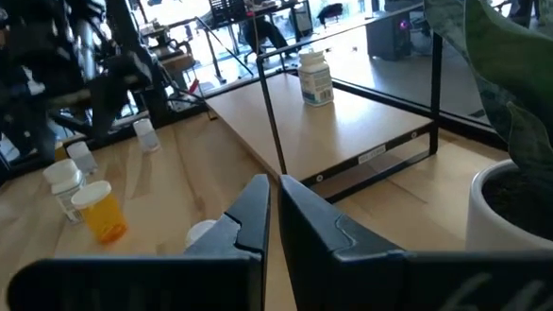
What's the left-right separation from the fingertips to the white bottle cap at (94, 192) (mm)? -> Left: 195 millimetres.
How far must you still advance to be level with the white bottle cap at (94, 192) (mm)? -> 222 millimetres.
